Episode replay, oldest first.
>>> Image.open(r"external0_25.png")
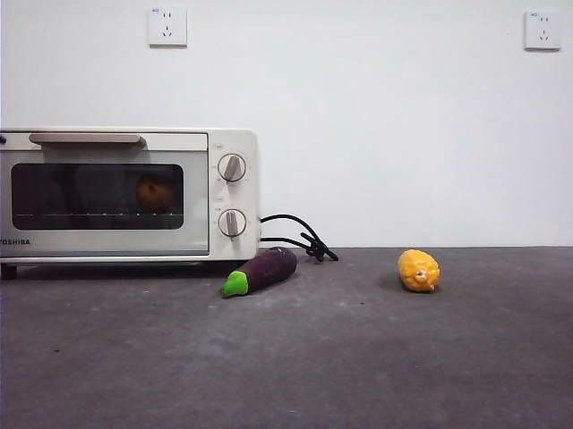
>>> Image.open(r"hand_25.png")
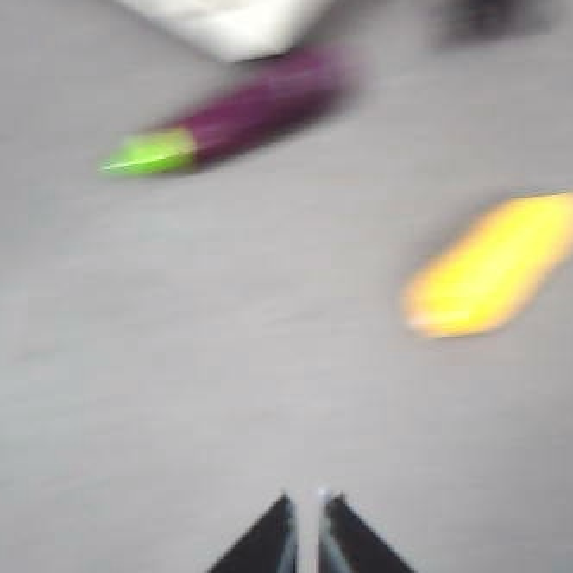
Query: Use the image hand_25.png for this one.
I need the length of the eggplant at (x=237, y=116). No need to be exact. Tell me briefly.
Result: Roughly 6 inches.
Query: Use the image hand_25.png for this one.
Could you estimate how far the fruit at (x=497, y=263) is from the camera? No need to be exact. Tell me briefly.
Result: That's 19 inches.
